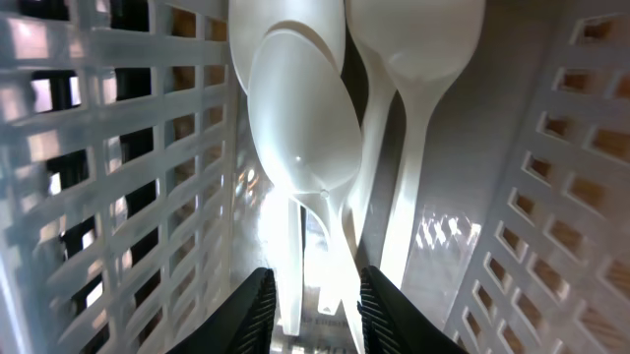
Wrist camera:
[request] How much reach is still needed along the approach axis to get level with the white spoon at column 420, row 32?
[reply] 4.5 centimetres
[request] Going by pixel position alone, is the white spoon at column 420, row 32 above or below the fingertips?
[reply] above
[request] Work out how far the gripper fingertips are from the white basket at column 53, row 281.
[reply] 6.2 centimetres
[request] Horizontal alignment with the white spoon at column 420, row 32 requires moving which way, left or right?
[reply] right
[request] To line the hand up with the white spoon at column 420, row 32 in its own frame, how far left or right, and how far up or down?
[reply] 3.6 centimetres right; 7.0 centimetres up
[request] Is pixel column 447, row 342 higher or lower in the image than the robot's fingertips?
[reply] lower
